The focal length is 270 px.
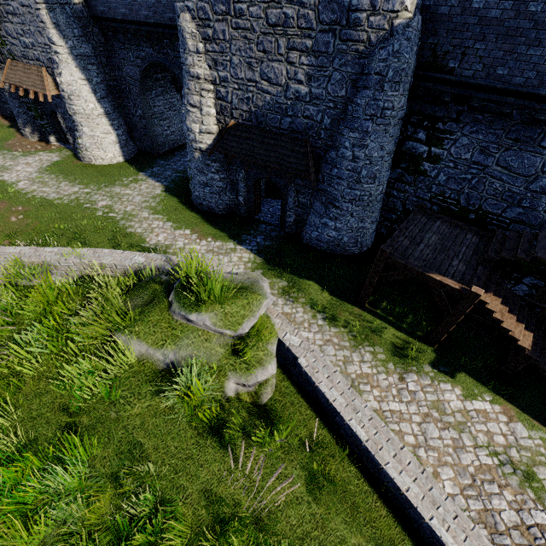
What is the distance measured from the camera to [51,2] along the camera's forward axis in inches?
618

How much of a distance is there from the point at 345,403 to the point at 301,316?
7.02 metres

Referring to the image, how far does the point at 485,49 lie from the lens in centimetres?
885

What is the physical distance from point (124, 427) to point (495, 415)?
10.7 meters

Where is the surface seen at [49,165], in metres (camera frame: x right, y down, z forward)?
(-17.19, -8.28, 20.95)

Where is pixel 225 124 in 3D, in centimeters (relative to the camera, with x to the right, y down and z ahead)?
(-244, -767, 1407)

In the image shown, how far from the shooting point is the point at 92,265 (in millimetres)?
7031

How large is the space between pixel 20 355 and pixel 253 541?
16.5 feet

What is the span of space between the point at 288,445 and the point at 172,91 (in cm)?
2600

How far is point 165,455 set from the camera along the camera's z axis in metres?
4.06

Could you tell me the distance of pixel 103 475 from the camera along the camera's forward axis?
386 centimetres

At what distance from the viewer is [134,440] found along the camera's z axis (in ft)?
13.7

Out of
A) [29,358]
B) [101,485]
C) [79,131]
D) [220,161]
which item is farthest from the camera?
[79,131]

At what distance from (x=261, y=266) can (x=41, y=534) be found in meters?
11.4

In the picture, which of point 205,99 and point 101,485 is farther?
point 205,99

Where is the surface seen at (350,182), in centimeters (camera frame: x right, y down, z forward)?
(336, -392, 1188)

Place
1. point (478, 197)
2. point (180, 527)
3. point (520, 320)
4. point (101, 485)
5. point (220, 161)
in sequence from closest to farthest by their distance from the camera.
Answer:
1. point (180, 527)
2. point (101, 485)
3. point (520, 320)
4. point (478, 197)
5. point (220, 161)

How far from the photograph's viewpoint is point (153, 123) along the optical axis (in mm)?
21469

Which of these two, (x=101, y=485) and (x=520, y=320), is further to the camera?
(x=520, y=320)

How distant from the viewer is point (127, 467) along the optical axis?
3.81 m

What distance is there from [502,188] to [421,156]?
3.40 m

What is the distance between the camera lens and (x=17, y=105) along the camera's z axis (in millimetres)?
22531

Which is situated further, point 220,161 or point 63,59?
point 63,59
